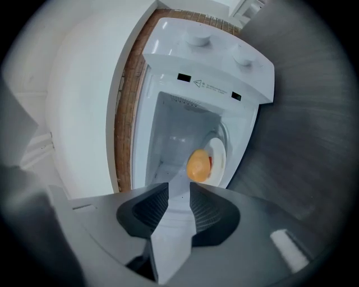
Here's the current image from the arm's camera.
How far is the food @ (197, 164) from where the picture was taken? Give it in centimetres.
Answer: 21.1 cm
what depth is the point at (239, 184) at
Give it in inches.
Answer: 6.8 in
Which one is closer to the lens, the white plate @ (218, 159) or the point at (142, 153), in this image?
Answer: The point at (142, 153)
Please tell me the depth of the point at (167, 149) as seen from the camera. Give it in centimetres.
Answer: 40.2 cm
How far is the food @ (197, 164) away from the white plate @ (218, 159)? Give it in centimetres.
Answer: 5.5 cm
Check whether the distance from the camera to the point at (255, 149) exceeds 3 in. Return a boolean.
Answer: True
